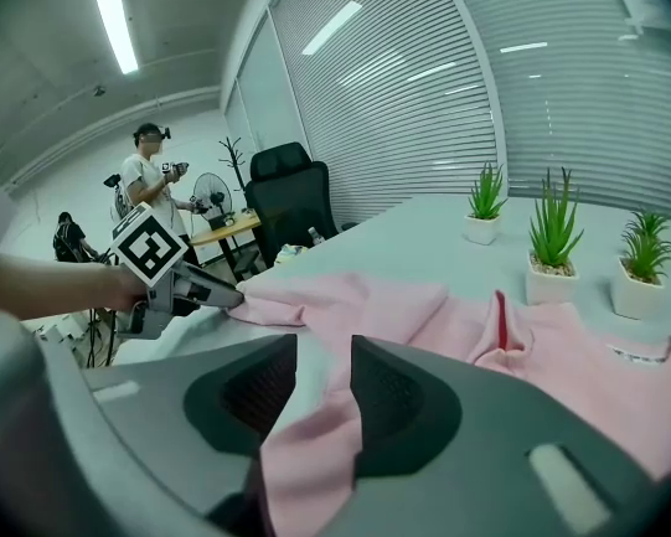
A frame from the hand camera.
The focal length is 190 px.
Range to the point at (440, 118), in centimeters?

I'd say 50 centimeters.

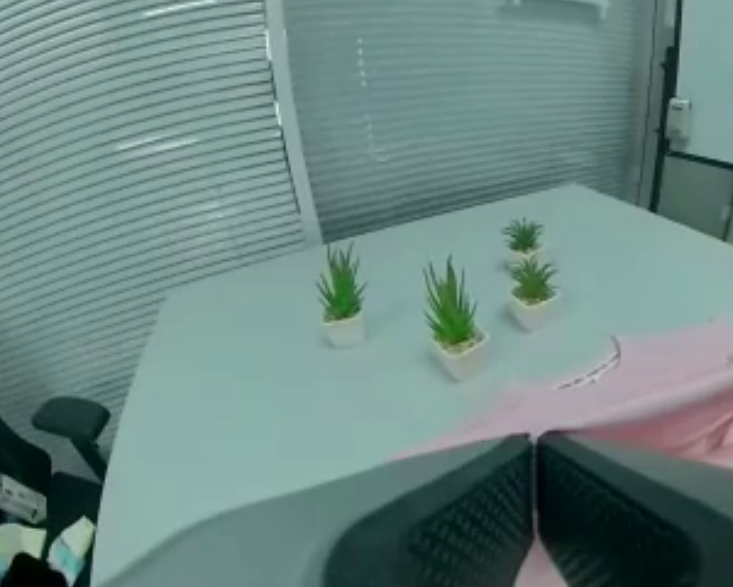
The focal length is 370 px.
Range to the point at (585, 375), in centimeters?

I'd say 34 centimeters.

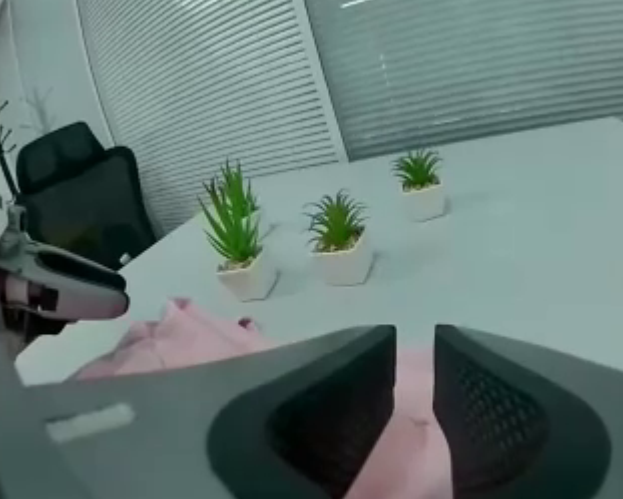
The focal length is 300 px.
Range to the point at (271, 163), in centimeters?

I'd say 95 centimeters.

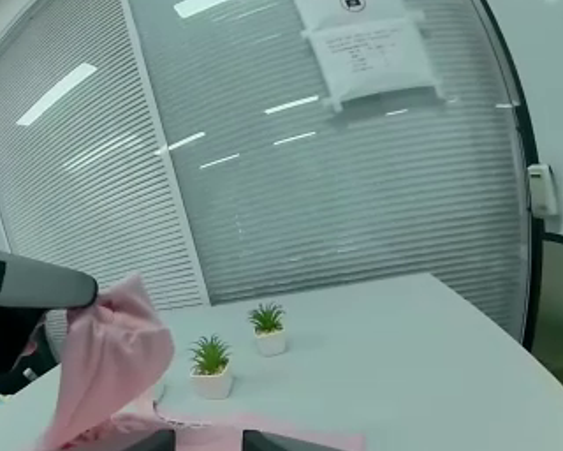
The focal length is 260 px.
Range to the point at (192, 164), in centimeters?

I'd say 86 centimeters.

